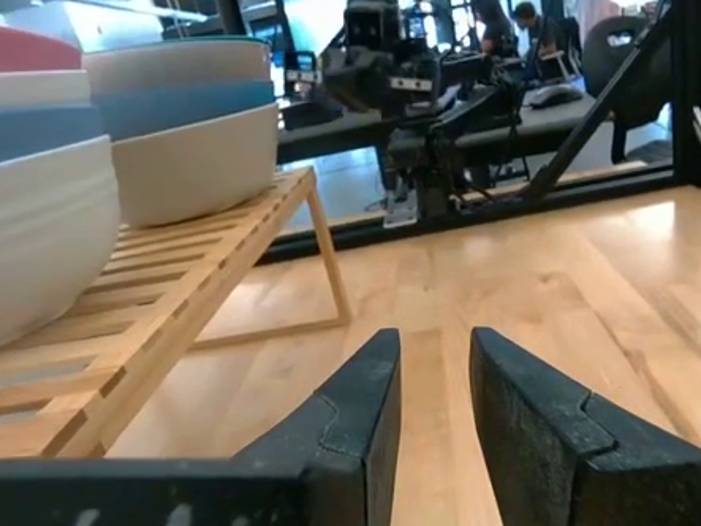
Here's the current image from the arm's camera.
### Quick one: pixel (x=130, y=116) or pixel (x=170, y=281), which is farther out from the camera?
Pixel (x=130, y=116)

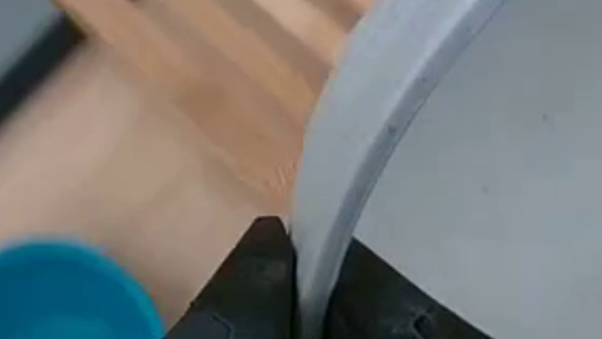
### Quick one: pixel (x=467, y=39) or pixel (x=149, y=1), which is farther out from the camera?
Pixel (x=149, y=1)

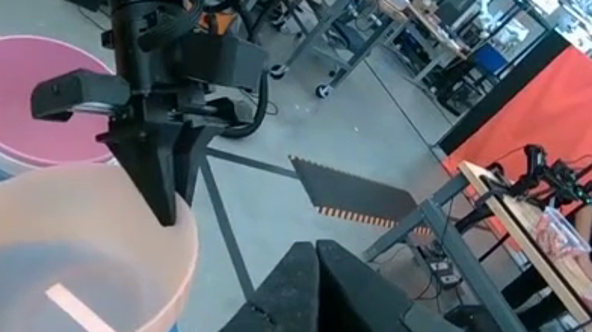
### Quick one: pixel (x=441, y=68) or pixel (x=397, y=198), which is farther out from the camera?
Pixel (x=441, y=68)

